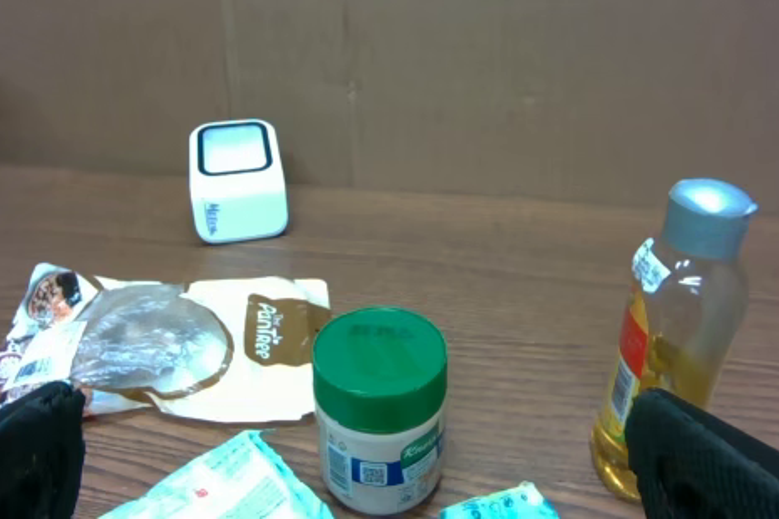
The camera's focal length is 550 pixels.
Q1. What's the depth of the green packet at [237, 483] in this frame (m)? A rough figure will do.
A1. 0.26 m.

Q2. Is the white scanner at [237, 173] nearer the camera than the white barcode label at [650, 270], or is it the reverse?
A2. The white barcode label.

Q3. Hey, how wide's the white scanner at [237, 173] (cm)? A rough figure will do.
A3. 9 cm.

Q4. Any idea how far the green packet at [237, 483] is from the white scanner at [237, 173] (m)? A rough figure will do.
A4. 0.32 m.

